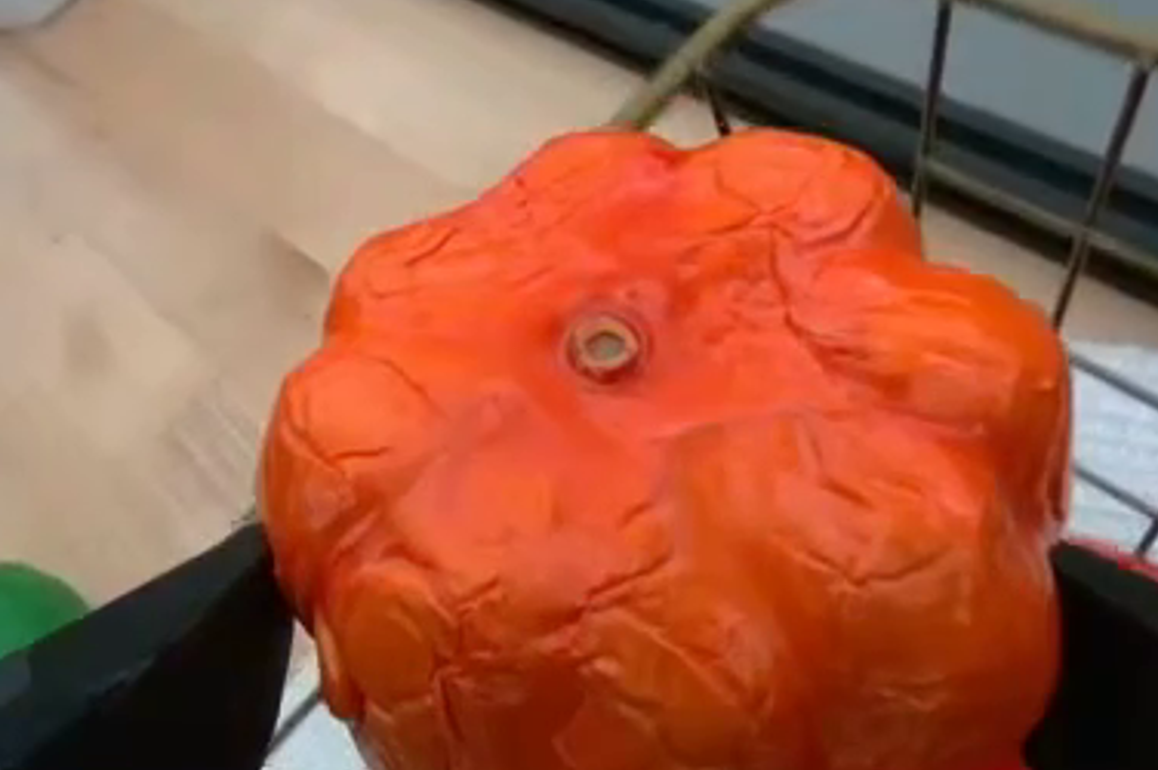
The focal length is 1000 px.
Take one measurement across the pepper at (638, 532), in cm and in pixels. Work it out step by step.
Real size ≈ 7.0 cm
Opposite edges: (269, 532), (1057, 532)
Apparent size = 1057 − 269 = 788 px
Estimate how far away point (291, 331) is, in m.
0.322
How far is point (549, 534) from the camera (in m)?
0.080
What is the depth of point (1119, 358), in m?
0.227
